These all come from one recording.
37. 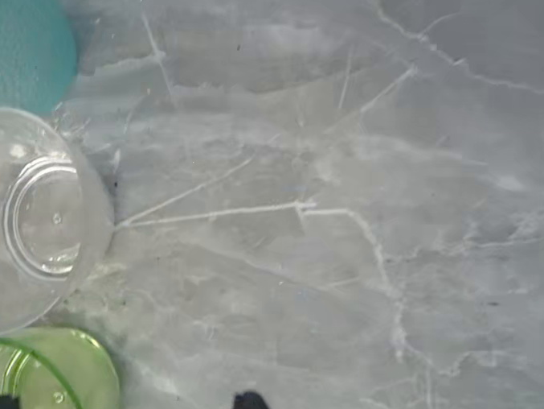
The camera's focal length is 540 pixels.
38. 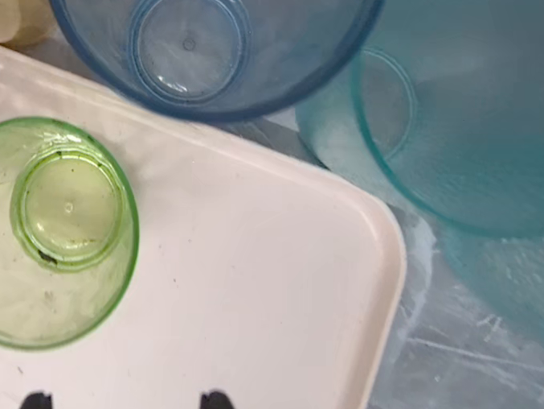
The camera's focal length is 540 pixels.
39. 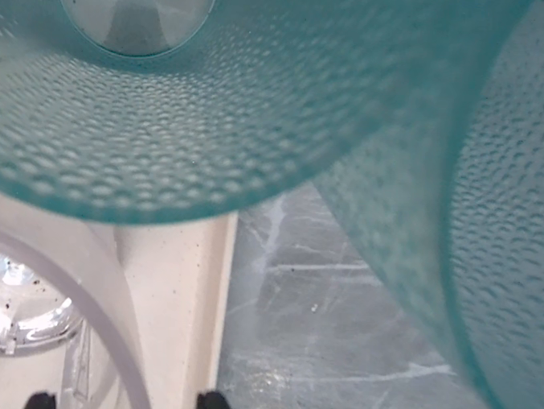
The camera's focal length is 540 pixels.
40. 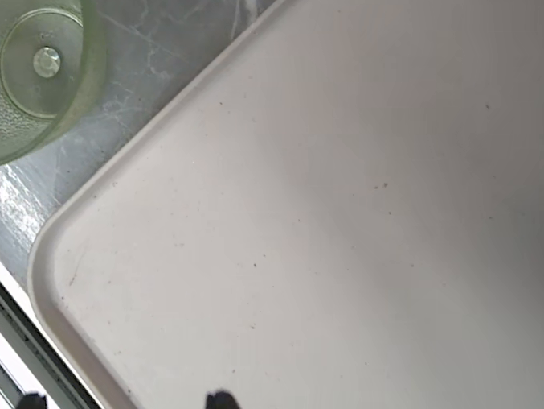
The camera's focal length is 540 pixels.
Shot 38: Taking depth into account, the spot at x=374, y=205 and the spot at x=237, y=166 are 63mm apart.
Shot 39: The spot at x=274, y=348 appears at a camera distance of 205mm.
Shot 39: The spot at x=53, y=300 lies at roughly 175mm from the camera.
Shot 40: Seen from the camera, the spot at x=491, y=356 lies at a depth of 277mm.
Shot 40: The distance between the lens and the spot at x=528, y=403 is 282mm.
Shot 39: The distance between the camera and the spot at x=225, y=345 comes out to 200mm.
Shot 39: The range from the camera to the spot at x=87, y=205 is 61mm.
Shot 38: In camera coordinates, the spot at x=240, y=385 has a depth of 272mm.
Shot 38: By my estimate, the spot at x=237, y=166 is 262mm from the camera.
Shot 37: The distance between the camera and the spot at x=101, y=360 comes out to 242mm.
